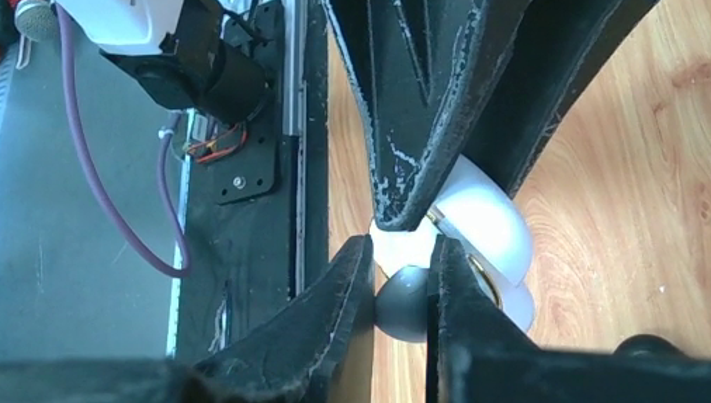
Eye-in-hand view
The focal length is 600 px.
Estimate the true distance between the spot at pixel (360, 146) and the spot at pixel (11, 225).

47.3 centimeters.

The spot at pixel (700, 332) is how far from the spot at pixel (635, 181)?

9.8 centimeters.

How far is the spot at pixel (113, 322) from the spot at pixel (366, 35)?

51.8 centimeters.

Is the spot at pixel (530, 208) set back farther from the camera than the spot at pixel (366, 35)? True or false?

True.

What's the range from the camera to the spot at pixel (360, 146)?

49.4 centimeters.

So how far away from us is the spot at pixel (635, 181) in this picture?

36.5 centimeters.

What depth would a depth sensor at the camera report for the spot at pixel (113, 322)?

59.4 centimeters.

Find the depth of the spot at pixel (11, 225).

73.9 centimeters.

